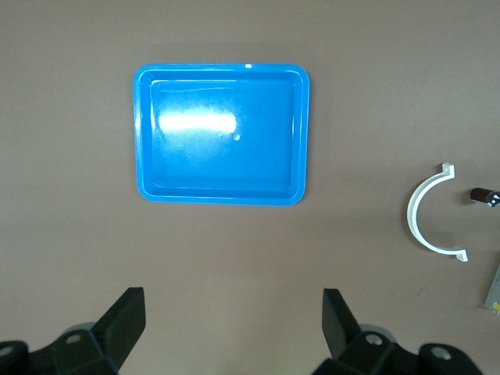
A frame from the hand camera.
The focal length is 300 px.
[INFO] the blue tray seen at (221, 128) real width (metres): 0.329
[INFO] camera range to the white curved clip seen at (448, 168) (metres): 0.568
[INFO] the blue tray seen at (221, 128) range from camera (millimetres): 601
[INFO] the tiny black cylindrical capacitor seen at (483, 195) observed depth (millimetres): 560
